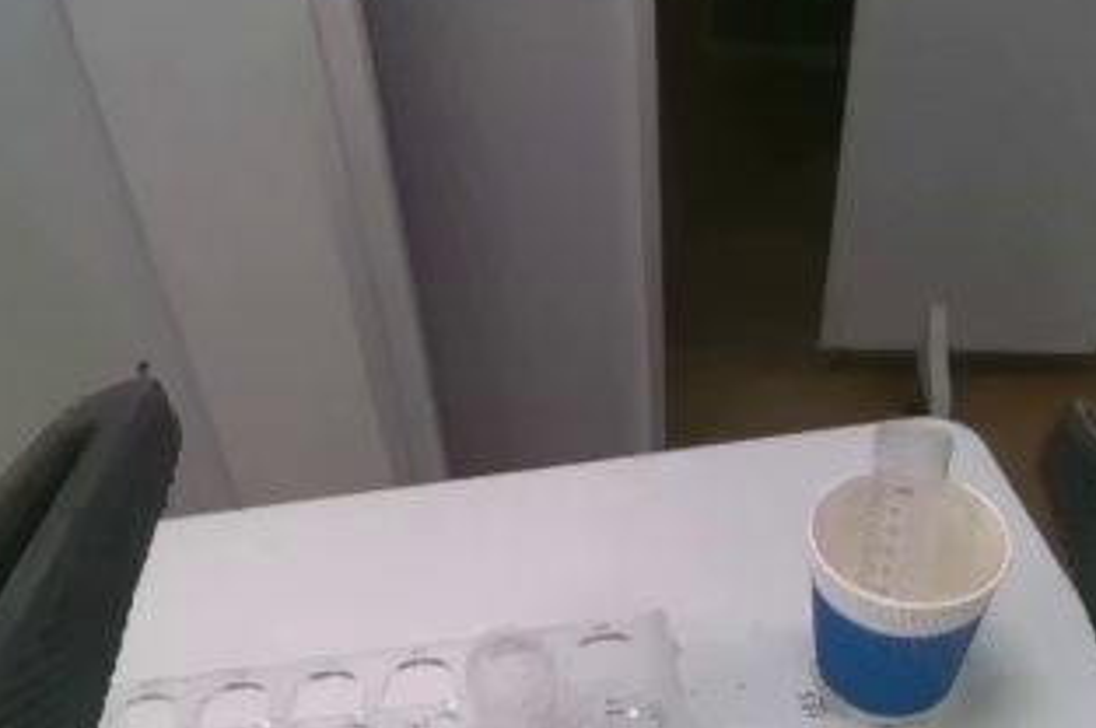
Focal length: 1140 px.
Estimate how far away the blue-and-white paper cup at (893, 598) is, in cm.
41.7
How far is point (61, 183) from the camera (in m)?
1.241
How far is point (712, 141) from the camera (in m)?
2.304
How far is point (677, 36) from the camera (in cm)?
250.4
